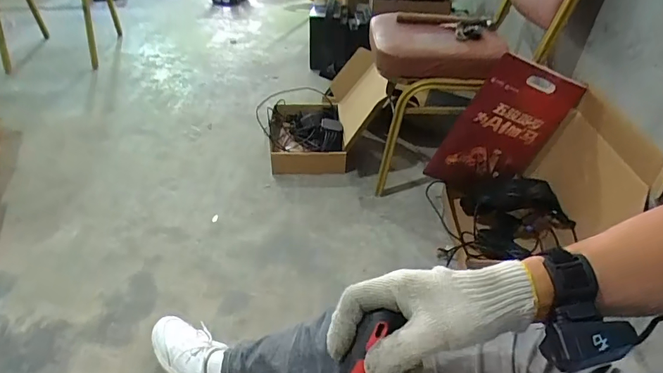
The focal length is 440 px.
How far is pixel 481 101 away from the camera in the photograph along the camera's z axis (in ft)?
3.701

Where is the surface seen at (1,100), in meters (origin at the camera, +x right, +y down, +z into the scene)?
(-1.064, -0.276, 1.407)

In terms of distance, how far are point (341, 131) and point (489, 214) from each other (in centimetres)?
51.2

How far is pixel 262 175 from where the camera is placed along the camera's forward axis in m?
1.354

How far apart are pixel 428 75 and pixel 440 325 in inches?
34.43

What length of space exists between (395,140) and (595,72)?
0.564 metres

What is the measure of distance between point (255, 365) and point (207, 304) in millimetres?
354

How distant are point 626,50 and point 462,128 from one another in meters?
0.405

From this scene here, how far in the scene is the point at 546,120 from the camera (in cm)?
118.2

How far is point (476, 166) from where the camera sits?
1267 millimetres

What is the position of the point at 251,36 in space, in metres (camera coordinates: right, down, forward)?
(-0.330, -0.618, 1.801)

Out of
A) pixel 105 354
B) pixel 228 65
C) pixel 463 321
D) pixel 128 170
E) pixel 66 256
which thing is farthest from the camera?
pixel 228 65

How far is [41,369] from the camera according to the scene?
0.919 m

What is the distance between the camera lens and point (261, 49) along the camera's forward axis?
1.712m

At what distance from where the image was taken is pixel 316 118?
137.3 cm

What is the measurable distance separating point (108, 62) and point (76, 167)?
617 mm

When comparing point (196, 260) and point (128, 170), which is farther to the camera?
point (128, 170)

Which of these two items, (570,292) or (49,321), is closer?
(570,292)

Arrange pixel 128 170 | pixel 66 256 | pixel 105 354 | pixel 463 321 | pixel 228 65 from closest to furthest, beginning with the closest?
pixel 463 321
pixel 105 354
pixel 66 256
pixel 128 170
pixel 228 65

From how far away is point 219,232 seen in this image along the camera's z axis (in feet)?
3.988

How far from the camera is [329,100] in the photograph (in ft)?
4.924

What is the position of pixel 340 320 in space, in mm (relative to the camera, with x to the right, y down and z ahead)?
(7, 113, 367)

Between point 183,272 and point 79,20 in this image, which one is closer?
point 183,272
